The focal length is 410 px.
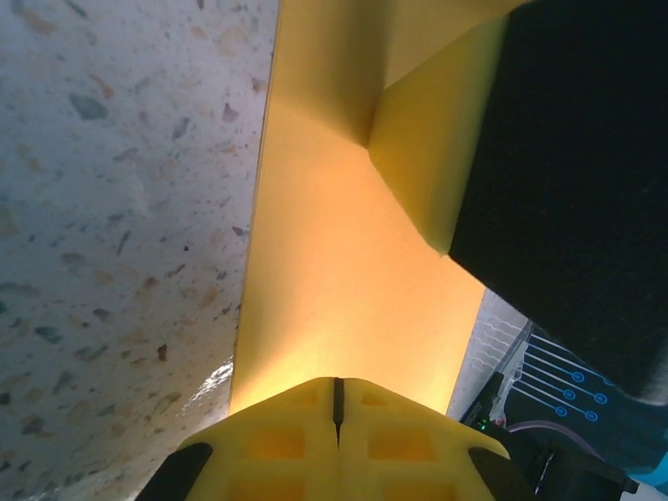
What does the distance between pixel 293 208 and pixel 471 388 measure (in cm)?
35.2

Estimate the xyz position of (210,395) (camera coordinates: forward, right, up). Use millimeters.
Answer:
(86, -26, -31)

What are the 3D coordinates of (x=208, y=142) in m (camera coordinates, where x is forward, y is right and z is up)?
(0.064, -0.020, 0.017)

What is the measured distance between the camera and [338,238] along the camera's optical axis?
103mm

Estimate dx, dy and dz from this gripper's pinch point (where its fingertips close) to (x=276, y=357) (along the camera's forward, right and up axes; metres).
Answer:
(0.008, -0.016, 0.008)

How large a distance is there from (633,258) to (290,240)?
0.200ft

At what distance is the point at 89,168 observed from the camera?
52mm

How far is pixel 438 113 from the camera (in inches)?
2.65

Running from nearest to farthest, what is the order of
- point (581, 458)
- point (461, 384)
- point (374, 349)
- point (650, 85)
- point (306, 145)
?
point (650, 85)
point (306, 145)
point (374, 349)
point (461, 384)
point (581, 458)

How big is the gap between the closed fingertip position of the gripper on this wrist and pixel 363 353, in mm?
50

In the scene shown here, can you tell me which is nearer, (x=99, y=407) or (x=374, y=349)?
(x=99, y=407)

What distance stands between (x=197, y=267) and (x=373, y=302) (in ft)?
0.238

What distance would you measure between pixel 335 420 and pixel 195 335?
0.030 metres

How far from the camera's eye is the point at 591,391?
636 millimetres

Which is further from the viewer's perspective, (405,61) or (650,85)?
(405,61)

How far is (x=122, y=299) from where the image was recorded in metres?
0.062

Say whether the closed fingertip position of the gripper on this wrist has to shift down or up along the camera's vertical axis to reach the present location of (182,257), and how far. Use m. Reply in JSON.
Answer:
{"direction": "up", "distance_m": 0.033}

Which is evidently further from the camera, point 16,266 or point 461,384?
point 461,384

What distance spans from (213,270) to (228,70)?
34 mm

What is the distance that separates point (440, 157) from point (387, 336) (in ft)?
0.327

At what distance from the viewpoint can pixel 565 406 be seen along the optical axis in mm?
661

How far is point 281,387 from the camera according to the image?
10.8cm

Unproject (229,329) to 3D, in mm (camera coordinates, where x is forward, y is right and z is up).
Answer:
(84, -22, -16)

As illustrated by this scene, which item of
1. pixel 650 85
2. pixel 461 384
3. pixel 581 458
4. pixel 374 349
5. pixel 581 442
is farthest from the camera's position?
pixel 581 442

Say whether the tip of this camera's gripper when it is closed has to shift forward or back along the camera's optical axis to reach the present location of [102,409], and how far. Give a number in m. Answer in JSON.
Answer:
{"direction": "back", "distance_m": 0.027}

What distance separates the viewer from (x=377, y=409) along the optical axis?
0.074m

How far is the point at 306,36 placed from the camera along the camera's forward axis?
0.236 feet
